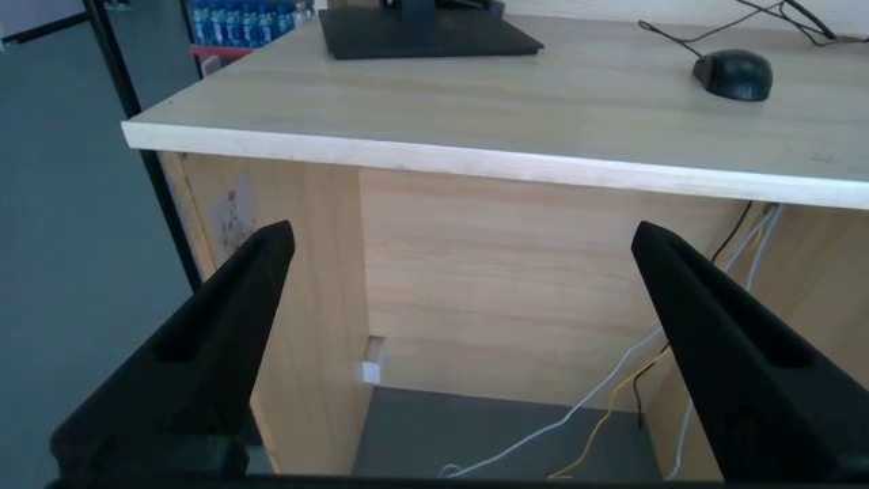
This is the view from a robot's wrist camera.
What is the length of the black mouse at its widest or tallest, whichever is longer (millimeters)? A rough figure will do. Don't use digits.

Sixty-six millimetres.

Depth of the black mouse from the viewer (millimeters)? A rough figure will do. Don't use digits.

Three hundred seventy-six millimetres.

